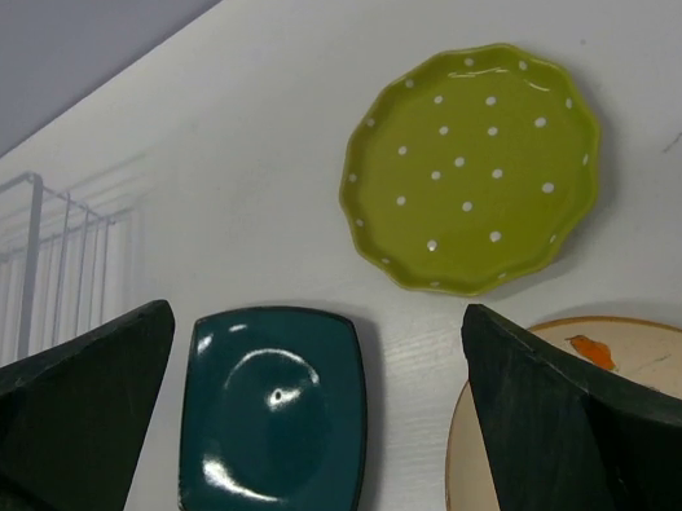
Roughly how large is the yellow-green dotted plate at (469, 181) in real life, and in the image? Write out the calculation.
True span ≈ 19.0 cm
Opposite edges: (392, 275), (551, 63)
Apparent span = √((551 − 392)² + (275 − 63)²) = 265 px
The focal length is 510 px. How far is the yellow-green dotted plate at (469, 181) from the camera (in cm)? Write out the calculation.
Depth = focal length × true span ÷ apparent span = 510 × 19.0 ÷ 265 = 36.6 cm
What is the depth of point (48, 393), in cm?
8.6
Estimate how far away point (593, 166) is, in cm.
33.3
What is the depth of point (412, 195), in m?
0.406
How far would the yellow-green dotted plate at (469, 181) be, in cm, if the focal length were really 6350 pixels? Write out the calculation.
Depth = focal length × true span ÷ apparent span = 6350 × 19.0 ÷ 265 = 455.3 cm
